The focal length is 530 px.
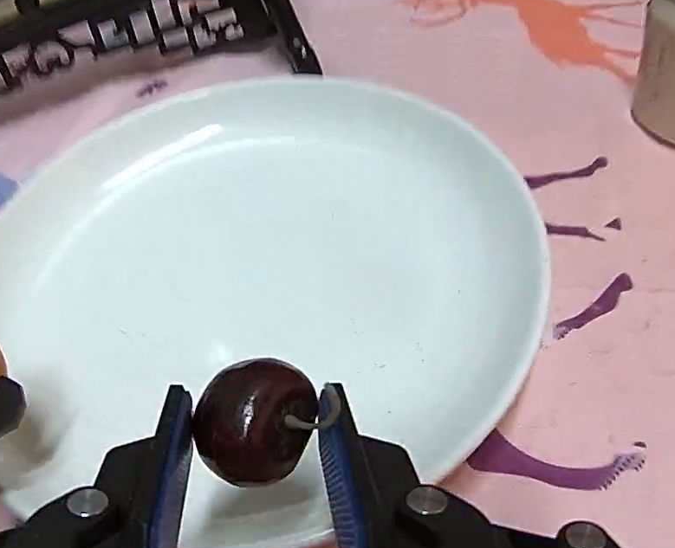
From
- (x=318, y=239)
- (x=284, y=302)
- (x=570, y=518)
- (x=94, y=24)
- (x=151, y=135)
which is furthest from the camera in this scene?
(x=94, y=24)

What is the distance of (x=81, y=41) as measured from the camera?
35.3cm

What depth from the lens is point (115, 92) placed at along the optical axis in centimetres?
38.5

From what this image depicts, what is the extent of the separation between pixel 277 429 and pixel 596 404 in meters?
0.127

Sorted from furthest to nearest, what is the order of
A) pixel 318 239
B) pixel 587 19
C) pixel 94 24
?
pixel 587 19, pixel 94 24, pixel 318 239

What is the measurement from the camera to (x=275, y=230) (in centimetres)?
24.8

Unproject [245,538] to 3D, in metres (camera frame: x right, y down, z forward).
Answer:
(-0.023, 0.073, 0.133)

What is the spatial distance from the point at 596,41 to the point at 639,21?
7.9cm

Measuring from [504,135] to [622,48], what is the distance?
179mm

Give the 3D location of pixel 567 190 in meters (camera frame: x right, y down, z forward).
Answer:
(0.117, -0.041, 0.250)

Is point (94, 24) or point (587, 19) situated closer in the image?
point (94, 24)

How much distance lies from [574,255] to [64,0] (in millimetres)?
376

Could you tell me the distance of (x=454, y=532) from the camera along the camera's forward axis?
0.074m

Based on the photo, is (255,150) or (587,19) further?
(587,19)

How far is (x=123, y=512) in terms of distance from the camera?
7.6cm

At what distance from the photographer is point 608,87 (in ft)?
1.038

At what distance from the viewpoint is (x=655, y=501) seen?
0.148 meters

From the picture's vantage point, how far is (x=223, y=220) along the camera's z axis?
256mm

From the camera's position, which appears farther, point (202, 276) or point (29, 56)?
point (29, 56)

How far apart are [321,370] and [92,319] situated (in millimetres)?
109

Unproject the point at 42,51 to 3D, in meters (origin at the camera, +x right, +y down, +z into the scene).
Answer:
(-0.227, -0.178, 0.348)

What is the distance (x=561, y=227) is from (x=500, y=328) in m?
0.082

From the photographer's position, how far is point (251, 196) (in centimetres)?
26.5
